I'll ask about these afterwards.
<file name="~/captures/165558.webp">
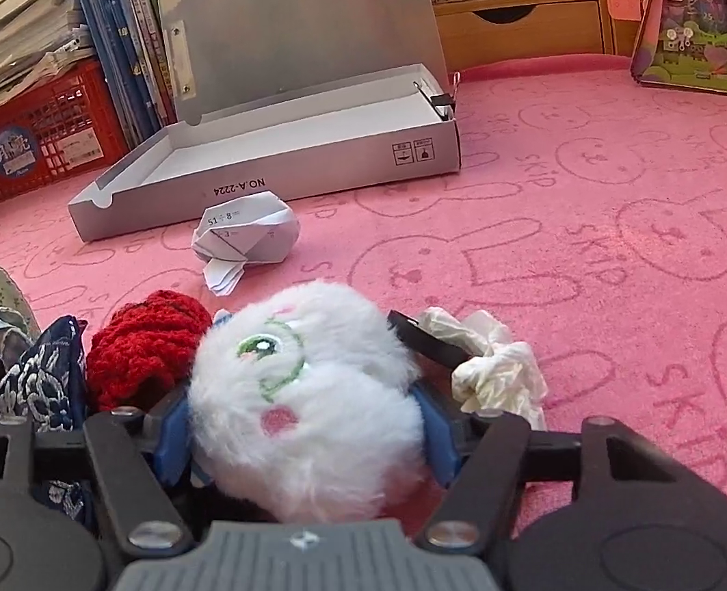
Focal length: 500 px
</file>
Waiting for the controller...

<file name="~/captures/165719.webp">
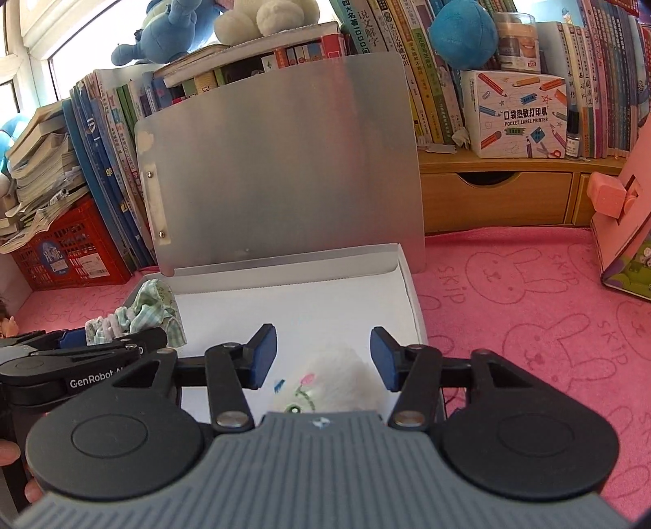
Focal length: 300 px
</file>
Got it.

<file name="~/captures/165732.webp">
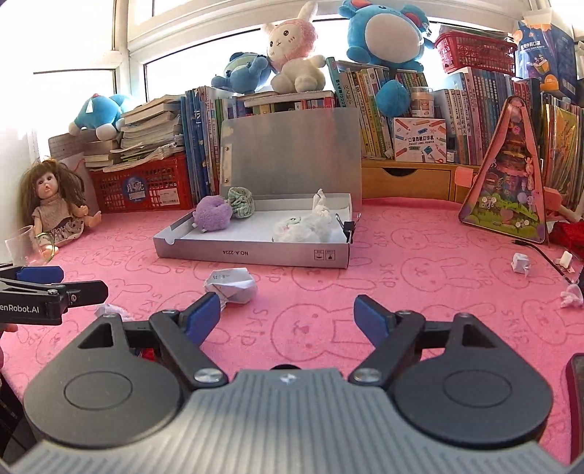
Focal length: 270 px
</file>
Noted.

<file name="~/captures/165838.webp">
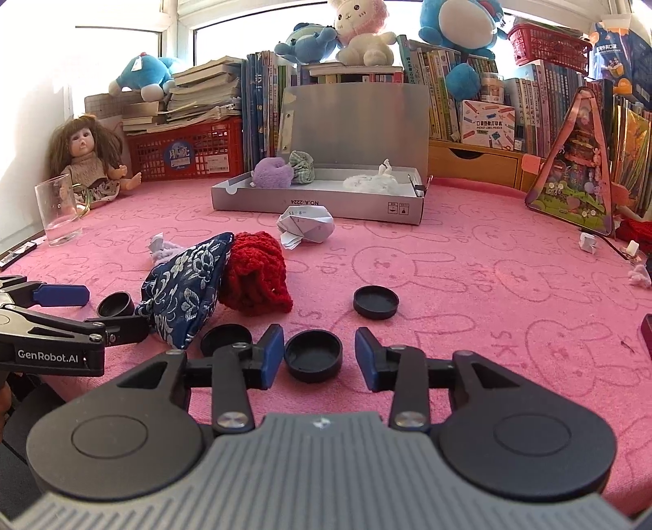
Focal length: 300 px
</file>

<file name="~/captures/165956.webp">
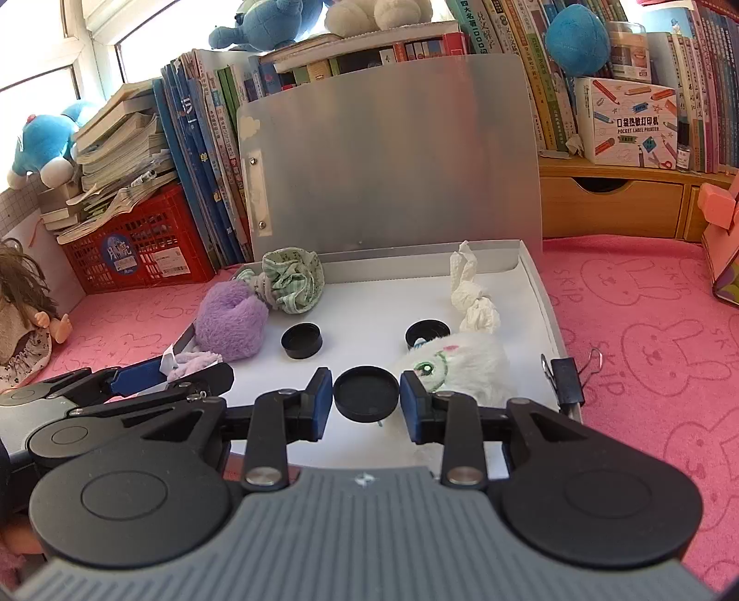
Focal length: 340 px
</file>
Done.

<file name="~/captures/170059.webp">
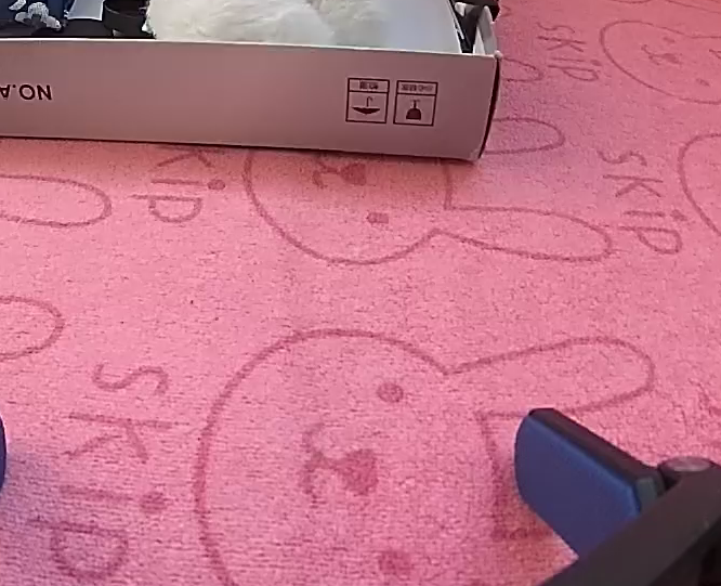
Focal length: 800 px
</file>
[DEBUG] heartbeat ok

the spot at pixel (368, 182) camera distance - 23.5 cm
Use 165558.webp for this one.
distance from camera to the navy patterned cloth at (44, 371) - 12.4 cm
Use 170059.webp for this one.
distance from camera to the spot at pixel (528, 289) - 20.5 cm
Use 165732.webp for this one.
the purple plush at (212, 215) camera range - 48.1 cm
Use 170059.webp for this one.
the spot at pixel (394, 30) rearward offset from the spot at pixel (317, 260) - 7.4 cm
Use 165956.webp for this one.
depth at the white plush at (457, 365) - 18.7 cm
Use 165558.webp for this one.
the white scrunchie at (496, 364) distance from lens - 13.3 cm
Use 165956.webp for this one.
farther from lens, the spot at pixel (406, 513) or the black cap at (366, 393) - The black cap at (366, 393)
